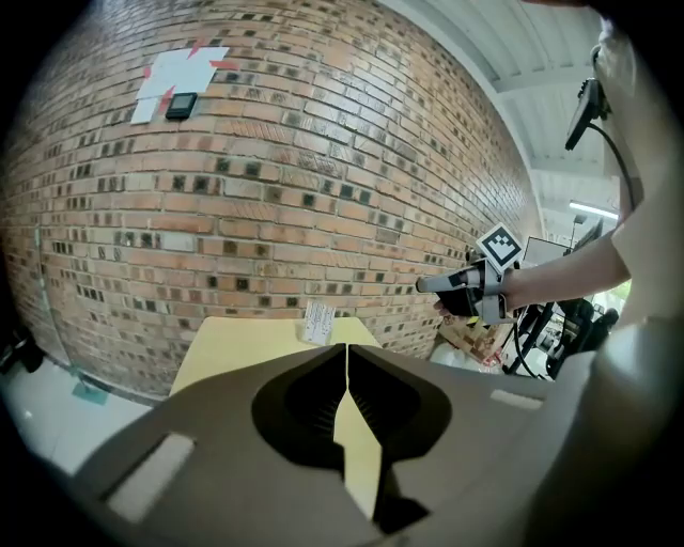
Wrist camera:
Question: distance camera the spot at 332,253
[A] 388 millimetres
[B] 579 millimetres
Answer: B

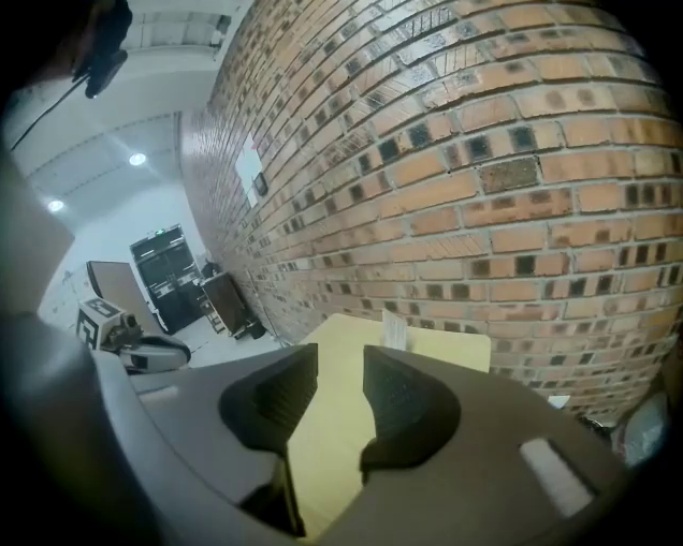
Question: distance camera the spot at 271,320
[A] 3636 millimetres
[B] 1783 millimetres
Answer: B

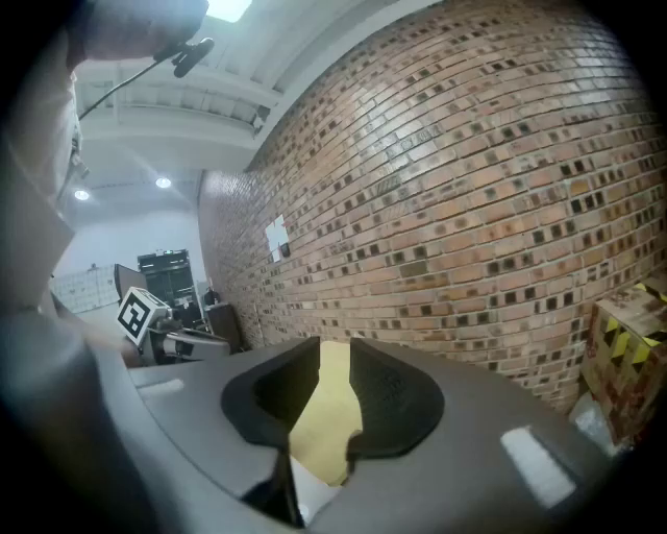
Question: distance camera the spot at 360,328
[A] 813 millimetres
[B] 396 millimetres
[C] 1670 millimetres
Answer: A

